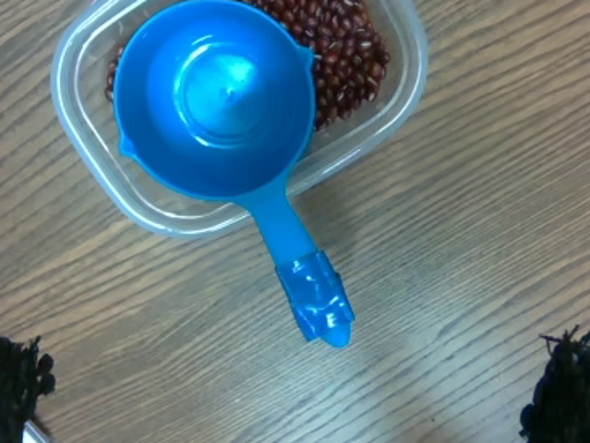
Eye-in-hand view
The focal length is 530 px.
### Given the gripper's current pointing direction, how far ahead of the fingertips is the bright blue scoop at column 211, row 86 (inches)?
7.5 inches

### Should you shift left or right to be lined up with the bright blue scoop at column 211, row 86?
left

